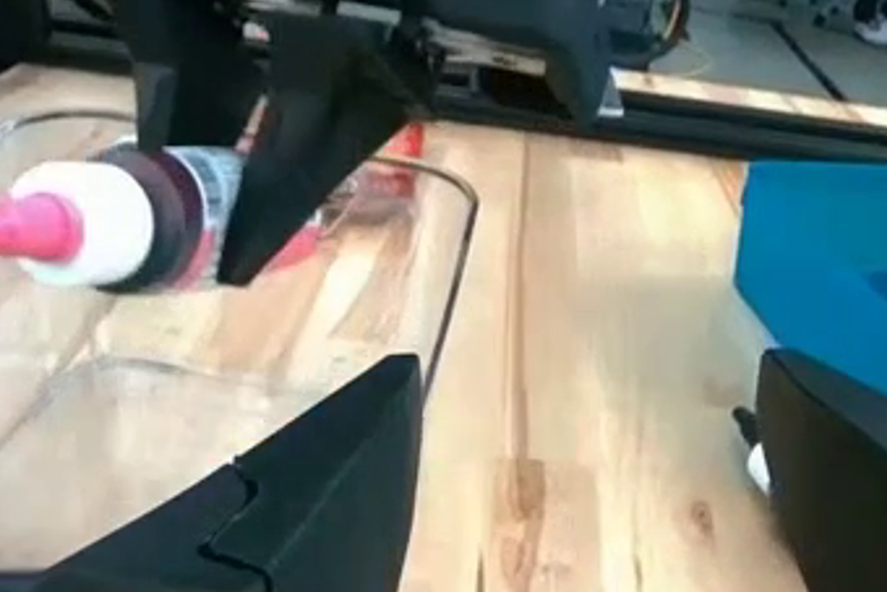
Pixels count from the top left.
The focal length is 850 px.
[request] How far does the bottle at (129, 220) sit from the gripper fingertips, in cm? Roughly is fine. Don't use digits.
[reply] twelve centimetres
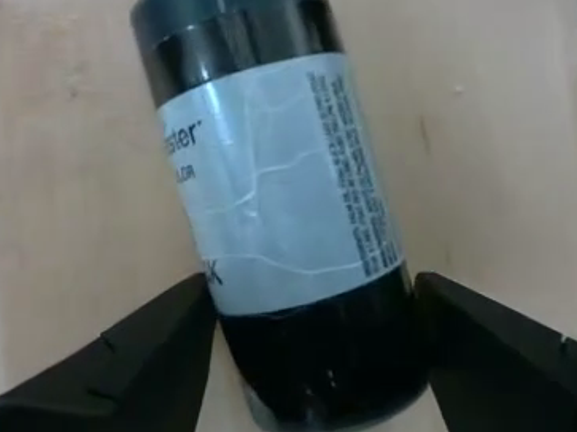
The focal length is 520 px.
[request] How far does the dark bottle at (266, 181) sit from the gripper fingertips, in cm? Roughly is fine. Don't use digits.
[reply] four centimetres
